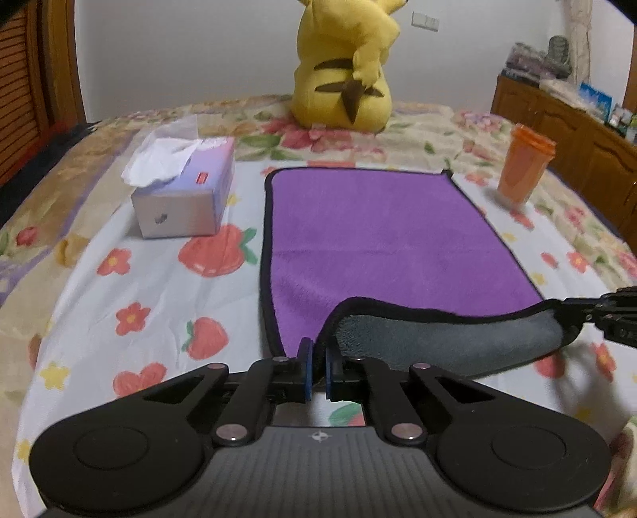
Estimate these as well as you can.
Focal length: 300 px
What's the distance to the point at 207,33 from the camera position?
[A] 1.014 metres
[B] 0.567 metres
A
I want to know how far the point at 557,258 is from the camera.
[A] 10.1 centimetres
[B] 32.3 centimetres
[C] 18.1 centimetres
B
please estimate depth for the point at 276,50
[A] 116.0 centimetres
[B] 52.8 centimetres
A
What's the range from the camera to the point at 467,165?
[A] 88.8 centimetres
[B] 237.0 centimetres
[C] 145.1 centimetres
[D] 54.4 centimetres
D
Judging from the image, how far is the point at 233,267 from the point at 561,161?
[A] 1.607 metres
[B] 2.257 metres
A
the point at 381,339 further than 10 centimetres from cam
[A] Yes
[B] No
A
